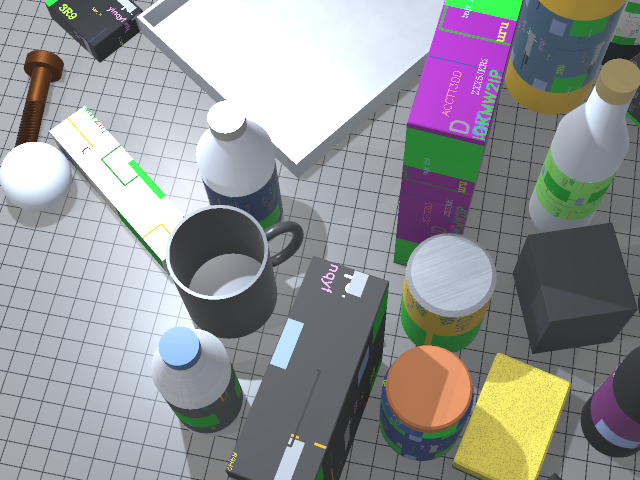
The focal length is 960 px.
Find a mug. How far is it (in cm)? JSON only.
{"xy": [226, 265], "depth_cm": 91.1}
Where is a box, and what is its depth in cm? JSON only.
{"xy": [97, 23], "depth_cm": 99.7}
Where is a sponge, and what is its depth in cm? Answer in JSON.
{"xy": [511, 422], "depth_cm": 82.0}
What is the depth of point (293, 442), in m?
0.64
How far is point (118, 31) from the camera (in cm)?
99.8
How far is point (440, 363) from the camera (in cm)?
74.9
